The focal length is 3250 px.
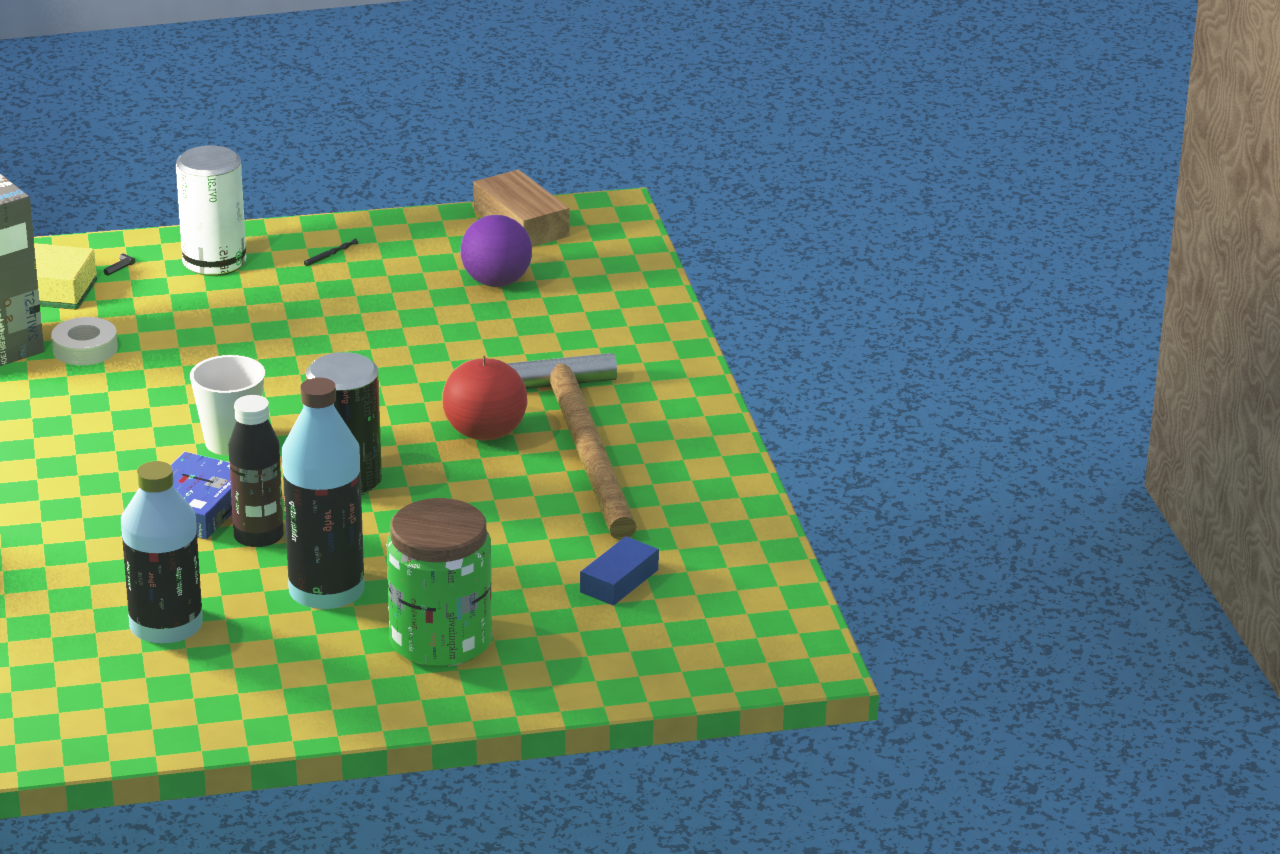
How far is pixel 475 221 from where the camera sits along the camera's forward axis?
3.346 meters

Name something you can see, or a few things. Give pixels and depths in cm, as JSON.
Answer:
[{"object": "block", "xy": [619, 570], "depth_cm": 286.9}]

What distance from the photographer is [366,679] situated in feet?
9.062

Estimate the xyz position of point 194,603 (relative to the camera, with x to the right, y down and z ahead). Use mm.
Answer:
(-384, 152, 2803)

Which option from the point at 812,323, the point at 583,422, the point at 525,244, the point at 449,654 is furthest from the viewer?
the point at 812,323

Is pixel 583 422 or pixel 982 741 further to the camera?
pixel 982 741

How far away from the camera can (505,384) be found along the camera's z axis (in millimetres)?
3061

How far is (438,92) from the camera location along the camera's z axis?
5677 millimetres

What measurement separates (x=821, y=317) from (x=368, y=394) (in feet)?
6.938

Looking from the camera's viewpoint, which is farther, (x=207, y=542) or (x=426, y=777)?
(x=426, y=777)

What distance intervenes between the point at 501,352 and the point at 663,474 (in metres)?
0.278

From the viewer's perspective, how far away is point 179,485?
9.748 feet

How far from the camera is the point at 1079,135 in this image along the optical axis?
5.565 m

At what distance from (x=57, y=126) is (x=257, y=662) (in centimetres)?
292.6

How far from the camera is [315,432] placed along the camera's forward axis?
2.775 meters

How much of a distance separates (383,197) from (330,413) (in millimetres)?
2582

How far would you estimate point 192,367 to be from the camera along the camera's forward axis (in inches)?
126.39

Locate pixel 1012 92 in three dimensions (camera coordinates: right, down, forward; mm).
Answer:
(654, -587, 5709)
